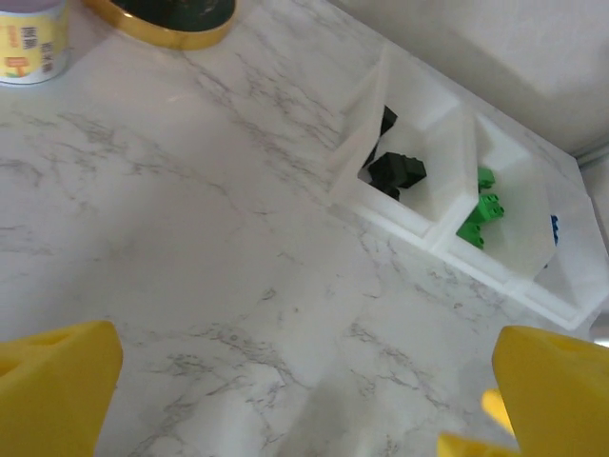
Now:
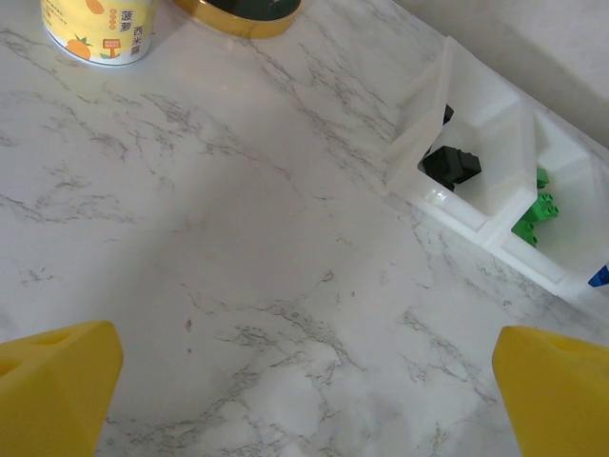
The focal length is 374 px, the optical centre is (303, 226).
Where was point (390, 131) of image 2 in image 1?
[334, 139]
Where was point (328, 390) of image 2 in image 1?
[271, 414]
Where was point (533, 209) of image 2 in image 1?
[479, 211]
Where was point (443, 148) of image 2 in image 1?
[387, 154]
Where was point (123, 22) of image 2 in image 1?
[25, 39]
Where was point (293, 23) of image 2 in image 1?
[229, 32]
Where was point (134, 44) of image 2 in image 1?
[45, 61]
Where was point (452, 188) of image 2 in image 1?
[397, 194]
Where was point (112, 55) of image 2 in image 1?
[21, 74]
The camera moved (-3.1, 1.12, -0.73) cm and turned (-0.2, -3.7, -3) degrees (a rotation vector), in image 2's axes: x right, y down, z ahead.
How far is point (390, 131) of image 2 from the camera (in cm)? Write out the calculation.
In image 1: (334, 139)
Lens distortion: small
With the camera's turn undone = (334, 139) rotated by (0.2, 3.7, 3) degrees = (363, 139)
Parallax in x = 363 - 390 = -27 px
Pixels from centre = 363 - 303 = 60 px
Depth = (focal length × move right - pixels from centre × move ahead) / parallax = (374 × (-3.1) - 60 × (-0.73)) / (-27) = (-1159.4 - (-43.8)) / (-27) = -1115.6 / (-27) = 41.3 cm
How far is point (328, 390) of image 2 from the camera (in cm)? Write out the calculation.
In image 1: (271, 414)
Lens distortion: small
With the camera's turn undone = (271, 414) rotated by (0.2, 3.7, 3) degrees = (286, 410)
Parallax in x = 286 - 328 = -42 px
Pixels from centre = 286 - 303 = -17 px
Depth = (focal length × move right - pixels from centre × move ahead) / parallax = (374 × (-3.1) - (-17) × (-0.73)) / (-42) = (-1159.4 - 12.41) / (-42) = -1171.81 / (-42) = 27.9 cm
